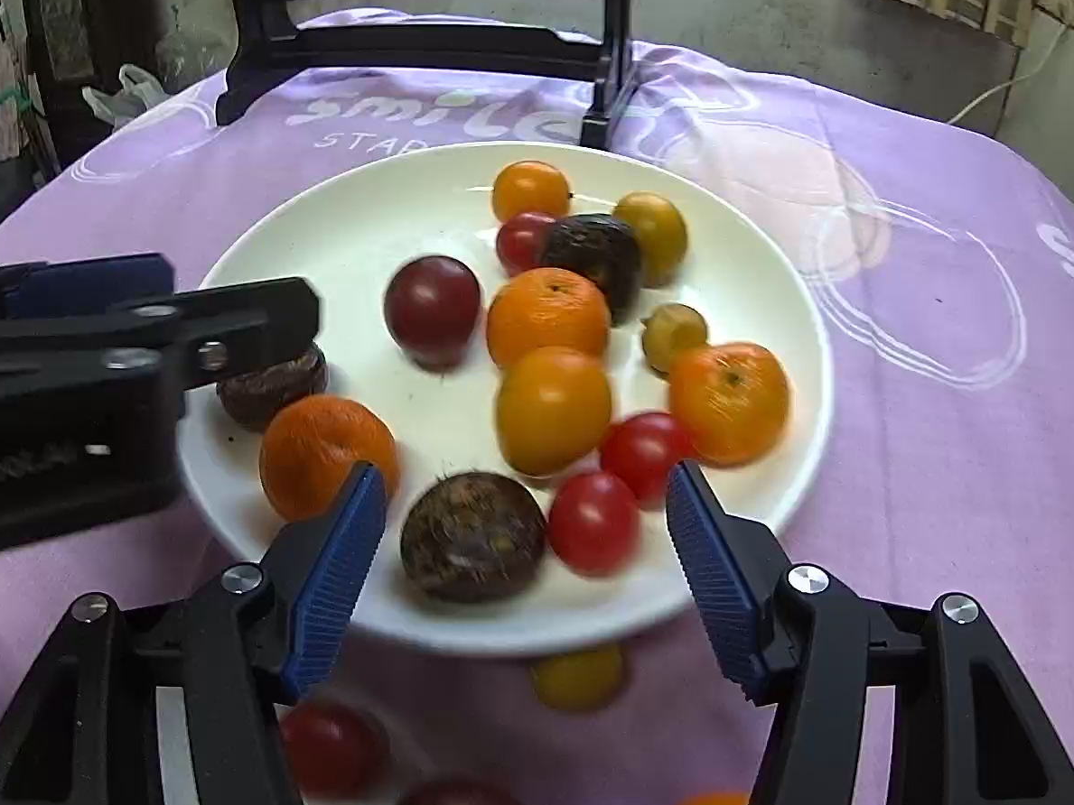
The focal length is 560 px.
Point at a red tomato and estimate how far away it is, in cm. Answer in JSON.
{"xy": [593, 522], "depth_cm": 14.4}
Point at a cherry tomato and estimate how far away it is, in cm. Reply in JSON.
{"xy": [336, 750], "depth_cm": 10.4}
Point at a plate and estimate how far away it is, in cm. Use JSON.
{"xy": [351, 229], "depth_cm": 27.1}
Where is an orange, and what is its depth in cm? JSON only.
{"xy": [316, 437], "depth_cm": 15.0}
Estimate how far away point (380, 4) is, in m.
1.00
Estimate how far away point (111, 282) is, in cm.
13.2
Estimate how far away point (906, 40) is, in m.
0.71
